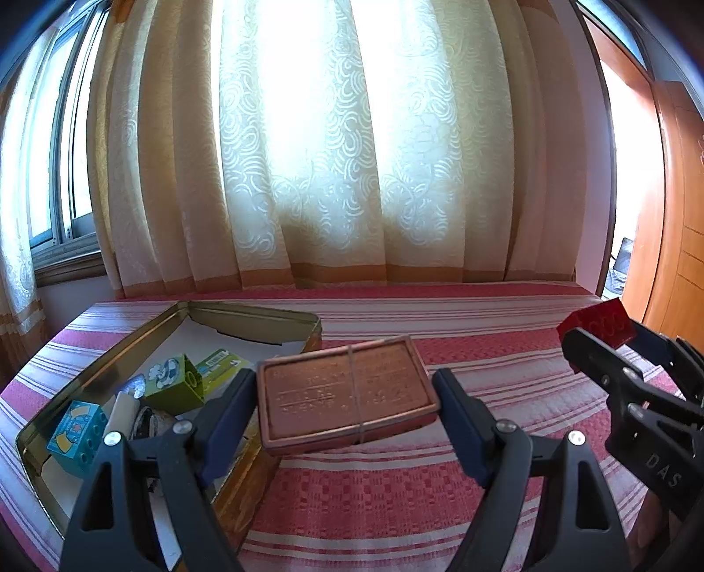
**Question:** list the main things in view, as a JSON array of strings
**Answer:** ["gripper", "flat copper-coloured case", "open gold tin", "small toy blocks", "red object", "striped cloth", "curtains", "window", "wooden door"]

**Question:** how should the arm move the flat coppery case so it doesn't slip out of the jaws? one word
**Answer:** Slowly

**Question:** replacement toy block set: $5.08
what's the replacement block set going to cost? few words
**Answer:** $5.08 for the set

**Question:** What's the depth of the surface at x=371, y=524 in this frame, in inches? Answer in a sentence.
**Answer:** From the viewpoint of this photo, the surface at x=371, y=524 is 4.8 inches away.

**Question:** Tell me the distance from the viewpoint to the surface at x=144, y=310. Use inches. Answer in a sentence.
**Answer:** In camera coordinates, the surface at x=144, y=310 has a depth of 15.2 inches.

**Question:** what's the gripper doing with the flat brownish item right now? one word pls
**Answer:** Holding

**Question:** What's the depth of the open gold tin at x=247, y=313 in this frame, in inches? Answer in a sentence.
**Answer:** The distance between the lens and the open gold tin at x=247, y=313 is 11.3 inches.

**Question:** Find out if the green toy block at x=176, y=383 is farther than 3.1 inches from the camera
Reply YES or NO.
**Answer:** YES

